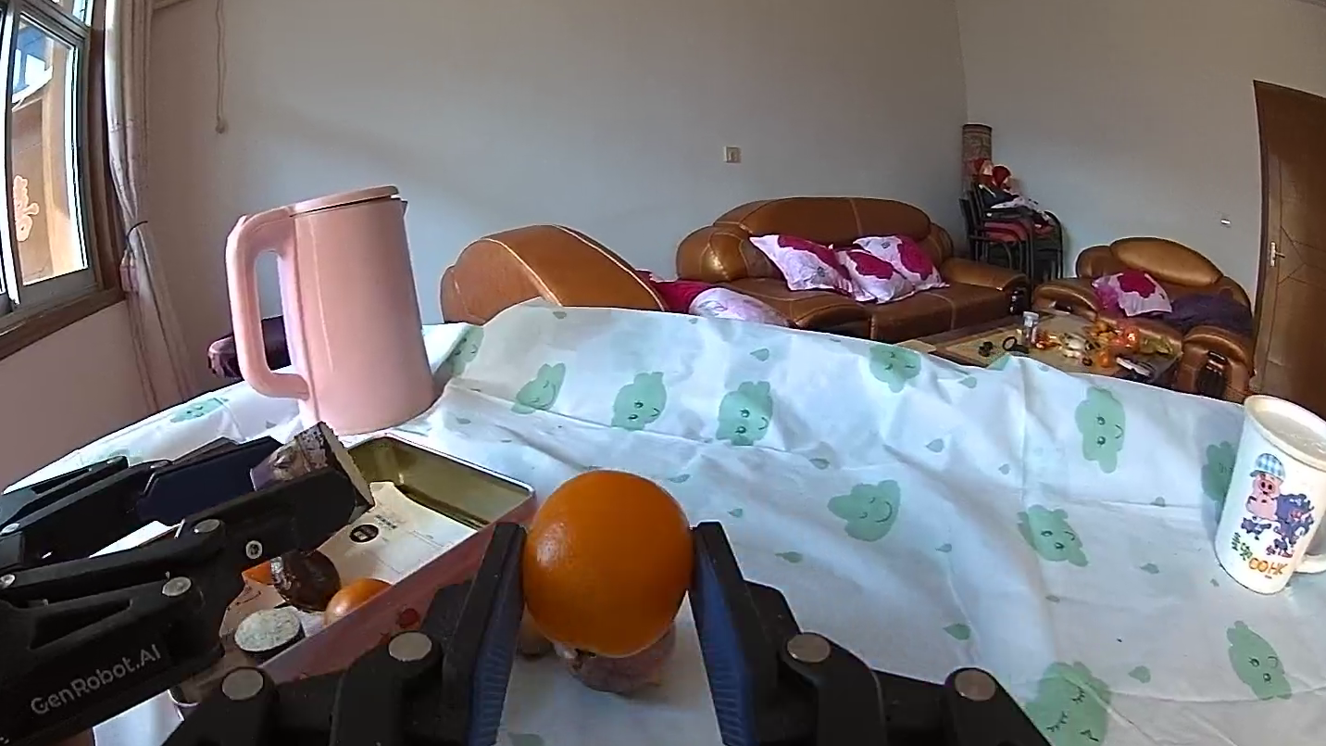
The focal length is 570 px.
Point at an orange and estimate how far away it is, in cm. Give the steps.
Pixel: (608, 550)
Edge pixels: (526, 540), (688, 584)
Apparent size = sqrt((688 - 526)^2 + (584 - 540)^2) = 168 px
Real size: about 3.3 cm
Depth = focal length * real size / apparent size = 570 * 3.3 / 168 = 11.2 cm
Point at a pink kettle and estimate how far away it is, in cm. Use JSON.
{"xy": [362, 374], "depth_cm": 47.3}
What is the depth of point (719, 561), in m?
0.102
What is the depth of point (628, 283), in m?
1.402
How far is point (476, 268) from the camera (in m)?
1.705
